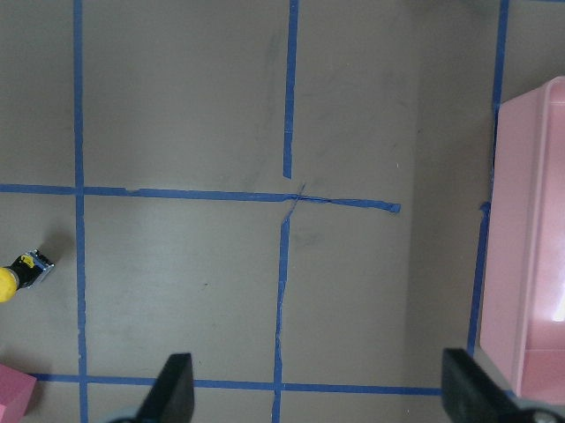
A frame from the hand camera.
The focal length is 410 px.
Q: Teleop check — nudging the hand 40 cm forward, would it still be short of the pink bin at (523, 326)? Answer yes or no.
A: no
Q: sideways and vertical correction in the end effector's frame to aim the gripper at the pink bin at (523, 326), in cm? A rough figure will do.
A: 22 cm to the right / 8 cm down
